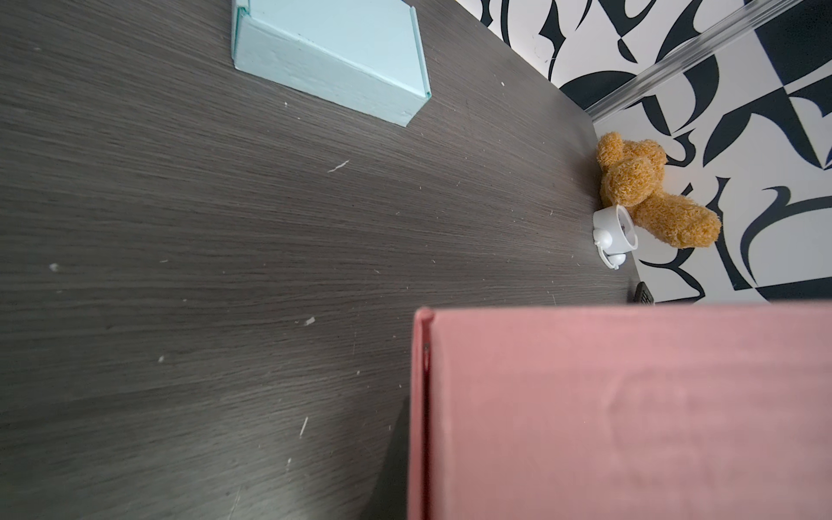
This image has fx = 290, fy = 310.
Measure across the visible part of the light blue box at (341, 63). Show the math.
True size ≈ 15.8 cm
Opposite edges: (234, 63), (425, 63)
Apparent size = 425 - 234 = 191 px
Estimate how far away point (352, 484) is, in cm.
18.1
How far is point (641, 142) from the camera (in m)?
0.607
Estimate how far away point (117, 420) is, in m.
0.130
